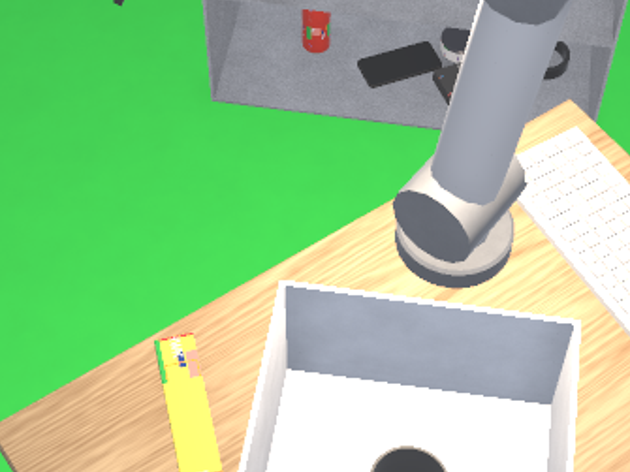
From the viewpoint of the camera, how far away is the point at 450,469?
1.406m

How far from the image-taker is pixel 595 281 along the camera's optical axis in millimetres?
1528

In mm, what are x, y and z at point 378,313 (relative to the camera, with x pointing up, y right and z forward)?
(-77, 65, 1353)

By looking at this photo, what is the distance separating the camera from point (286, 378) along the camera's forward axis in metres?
1.469

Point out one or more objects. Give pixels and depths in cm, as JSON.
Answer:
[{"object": "box", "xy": [190, 422], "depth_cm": 140.4}]

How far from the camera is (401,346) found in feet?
4.590

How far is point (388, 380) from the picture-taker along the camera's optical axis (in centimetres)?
146.1

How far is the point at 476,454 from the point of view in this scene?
1.416 m

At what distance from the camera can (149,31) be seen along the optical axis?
2.595m

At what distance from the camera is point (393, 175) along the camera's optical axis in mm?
2393
